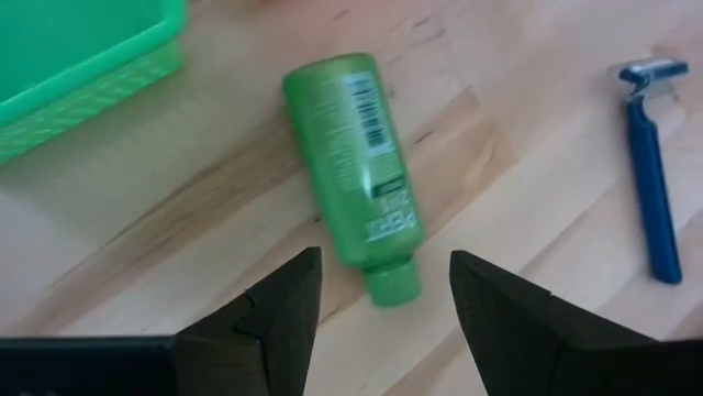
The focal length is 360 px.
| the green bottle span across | 34 millimeters |
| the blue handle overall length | 96 millimeters |
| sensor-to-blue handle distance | 174 millimeters |
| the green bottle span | 96 millimeters |
